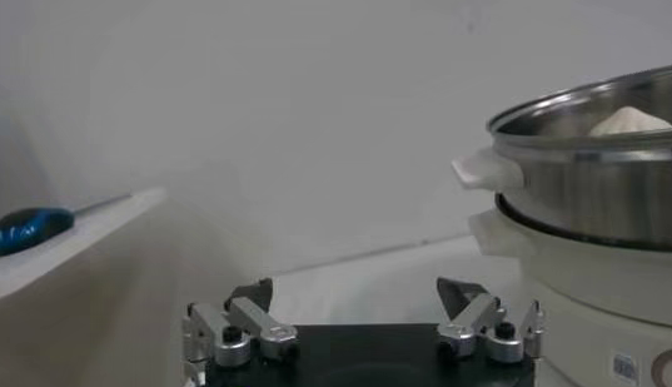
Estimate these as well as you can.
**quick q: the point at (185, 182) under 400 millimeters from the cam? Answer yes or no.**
No.

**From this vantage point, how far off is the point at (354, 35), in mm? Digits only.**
638

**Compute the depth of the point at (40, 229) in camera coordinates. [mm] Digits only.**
433

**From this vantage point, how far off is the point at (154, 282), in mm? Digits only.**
783

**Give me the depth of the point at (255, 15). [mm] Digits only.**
644

